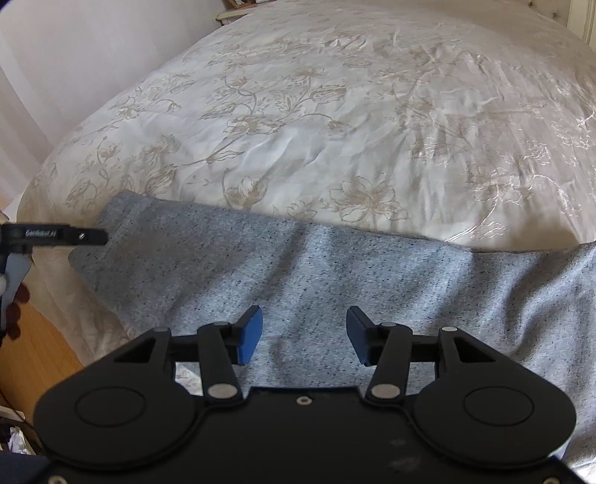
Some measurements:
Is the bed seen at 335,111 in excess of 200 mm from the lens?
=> yep
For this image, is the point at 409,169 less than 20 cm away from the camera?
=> nope
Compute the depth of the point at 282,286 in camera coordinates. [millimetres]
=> ~238 mm
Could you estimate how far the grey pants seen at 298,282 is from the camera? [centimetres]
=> ~23.9 cm
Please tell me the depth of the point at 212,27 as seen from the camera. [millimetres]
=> ~1225 mm
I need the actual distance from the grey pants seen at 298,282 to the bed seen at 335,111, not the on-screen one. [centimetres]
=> ~26.6 cm
